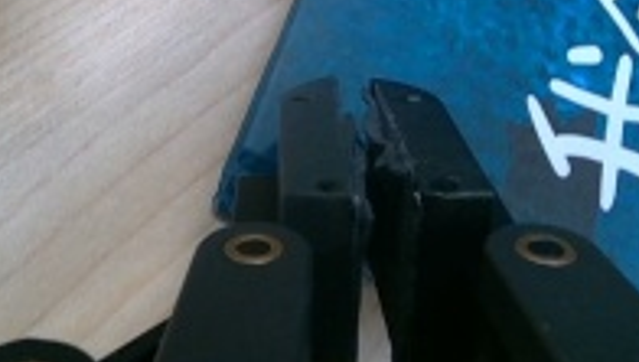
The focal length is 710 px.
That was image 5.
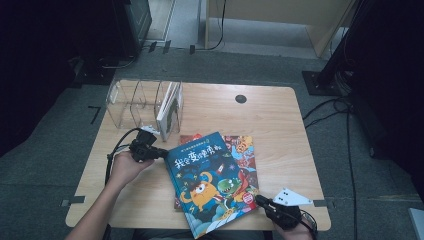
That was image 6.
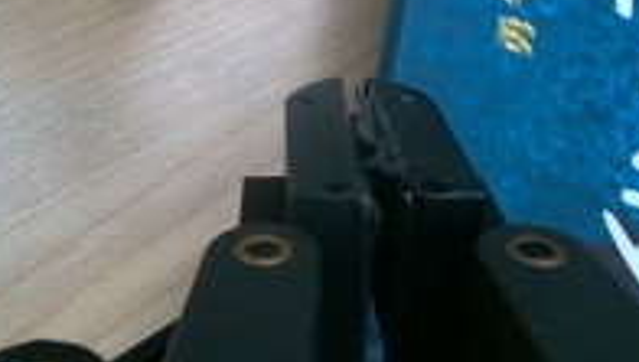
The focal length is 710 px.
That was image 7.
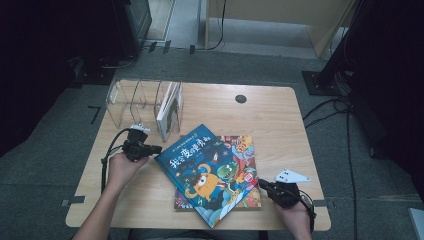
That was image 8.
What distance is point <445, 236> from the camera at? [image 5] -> Around 8.0 centimeters.
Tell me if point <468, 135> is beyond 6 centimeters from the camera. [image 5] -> Yep
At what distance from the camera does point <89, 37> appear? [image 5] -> Close to 13.2 centimeters.
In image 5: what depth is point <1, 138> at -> Estimated at 12.4 centimeters.
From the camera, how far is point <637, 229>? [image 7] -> Estimated at 12.8 centimeters.
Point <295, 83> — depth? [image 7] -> It's roughly 14.4 centimeters from the lens.
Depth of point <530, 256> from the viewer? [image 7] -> Somewhere near 7.8 centimeters.
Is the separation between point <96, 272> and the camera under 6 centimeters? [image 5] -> Nope
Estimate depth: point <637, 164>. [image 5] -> About 12.9 centimeters.
